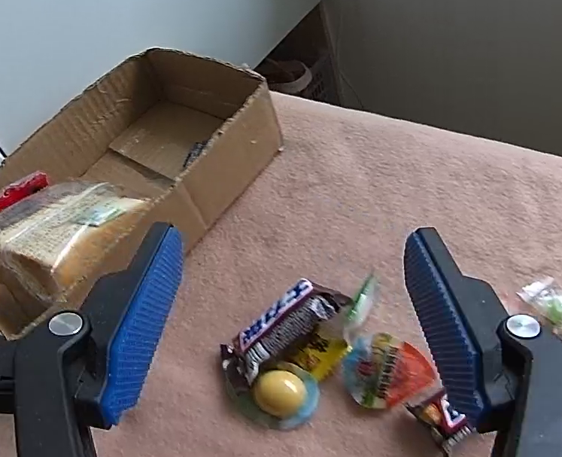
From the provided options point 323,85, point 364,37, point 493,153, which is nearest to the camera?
point 493,153

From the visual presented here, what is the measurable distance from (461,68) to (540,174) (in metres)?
0.531

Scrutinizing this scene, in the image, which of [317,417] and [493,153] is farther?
[493,153]

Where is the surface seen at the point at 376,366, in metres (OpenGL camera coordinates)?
(0.048, -0.074, -0.232)

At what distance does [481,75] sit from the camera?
72.5 centimetres

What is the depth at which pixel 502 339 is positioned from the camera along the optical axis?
0.077 m

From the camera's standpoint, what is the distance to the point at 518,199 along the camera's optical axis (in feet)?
0.922

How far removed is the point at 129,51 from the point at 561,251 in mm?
473

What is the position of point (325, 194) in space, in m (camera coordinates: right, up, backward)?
(0.031, 0.024, -0.328)

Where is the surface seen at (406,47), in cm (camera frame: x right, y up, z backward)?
(23.1, 32.3, -77.4)

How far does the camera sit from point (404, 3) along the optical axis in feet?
2.293

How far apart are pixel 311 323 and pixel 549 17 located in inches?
24.18

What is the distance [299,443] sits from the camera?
0.234 m

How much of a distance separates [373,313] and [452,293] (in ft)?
0.600

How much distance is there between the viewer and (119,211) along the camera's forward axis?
30.3cm

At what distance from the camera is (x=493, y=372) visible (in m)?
0.073

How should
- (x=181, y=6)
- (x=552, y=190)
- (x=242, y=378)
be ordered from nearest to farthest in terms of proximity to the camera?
(x=242, y=378)
(x=552, y=190)
(x=181, y=6)

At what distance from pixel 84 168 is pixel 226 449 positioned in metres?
0.287

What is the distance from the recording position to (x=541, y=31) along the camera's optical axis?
1.934 ft

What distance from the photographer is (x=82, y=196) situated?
12.06 inches

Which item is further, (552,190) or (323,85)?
(323,85)

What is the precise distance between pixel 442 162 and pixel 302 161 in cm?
10.6

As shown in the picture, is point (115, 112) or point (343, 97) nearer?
point (115, 112)
